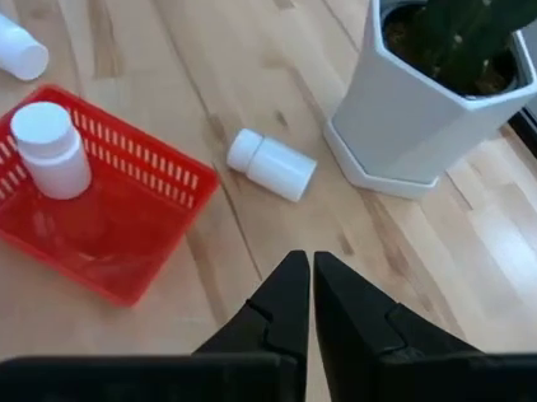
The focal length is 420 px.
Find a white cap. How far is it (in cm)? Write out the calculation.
Position in the image: (43, 130)
Edge pixels: (32, 104), (54, 157)
Size in pixels = √((54 − 32)² + (157 − 104)²) = 57 px
Physical size ≈ 3.9 cm
Depth = focal length × physical size / size in pixels = 420 × 3.9 / 57 = 28.7 cm
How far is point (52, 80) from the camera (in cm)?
37.8
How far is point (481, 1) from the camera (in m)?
0.256
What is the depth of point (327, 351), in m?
0.088
